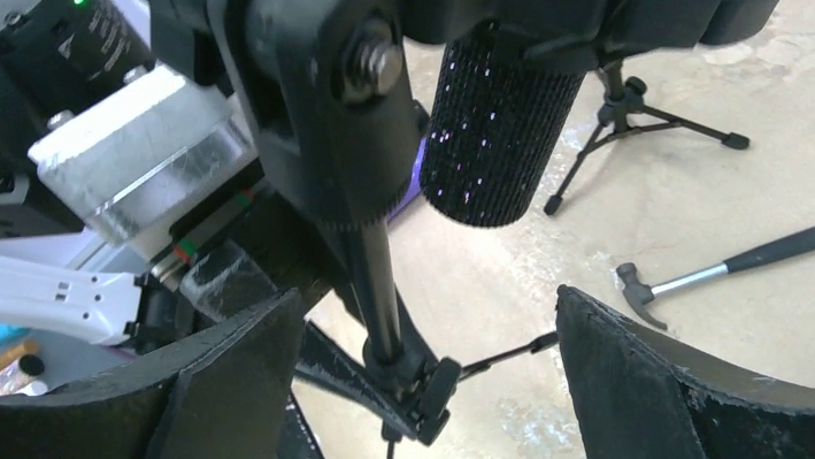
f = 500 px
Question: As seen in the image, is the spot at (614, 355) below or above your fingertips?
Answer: In the image, the spot at (614, 355) is below the fingertips.

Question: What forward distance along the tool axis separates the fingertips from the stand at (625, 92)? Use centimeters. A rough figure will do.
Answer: Close to 30 centimeters.

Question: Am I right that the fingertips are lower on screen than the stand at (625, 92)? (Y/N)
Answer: Y.

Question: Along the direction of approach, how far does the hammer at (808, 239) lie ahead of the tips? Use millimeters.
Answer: 178 millimeters or so.

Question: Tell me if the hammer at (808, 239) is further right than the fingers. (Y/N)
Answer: Y

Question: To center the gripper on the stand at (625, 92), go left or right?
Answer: Right, I think.

